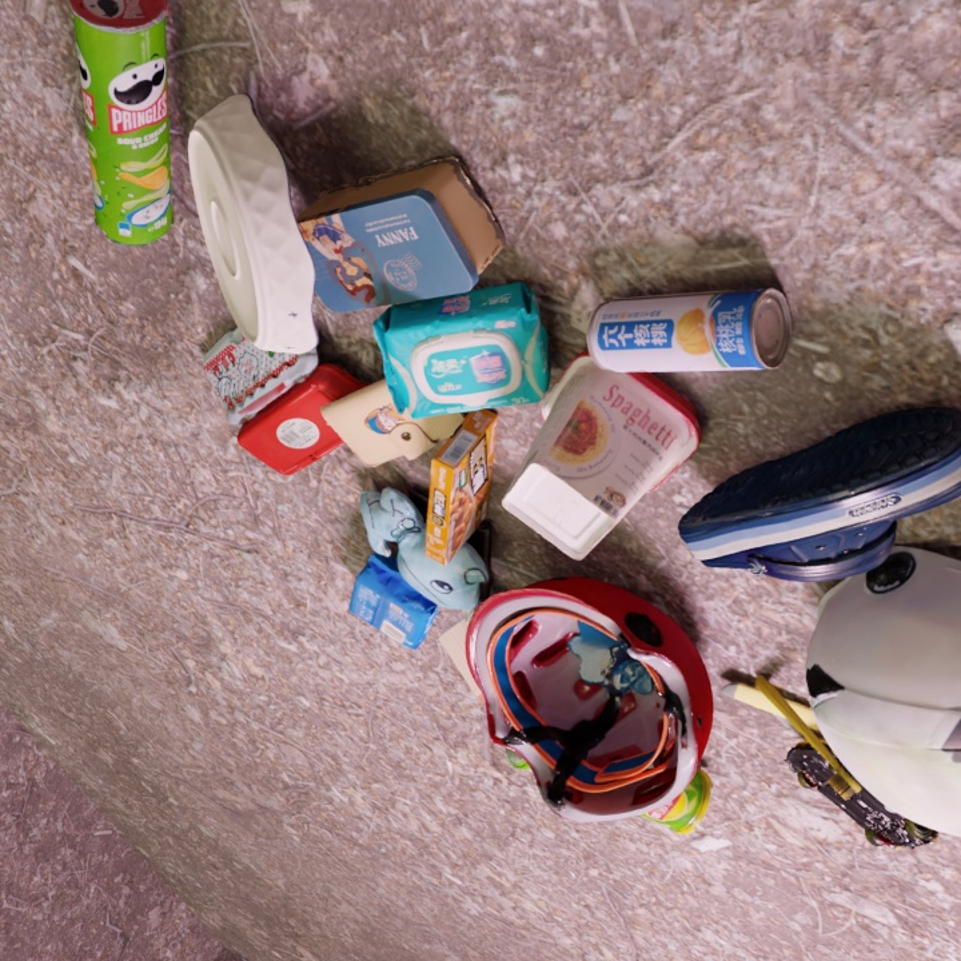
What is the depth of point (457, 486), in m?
1.095
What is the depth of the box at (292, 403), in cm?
118.8
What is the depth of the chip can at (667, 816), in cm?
125.9
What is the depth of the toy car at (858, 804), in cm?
112.4
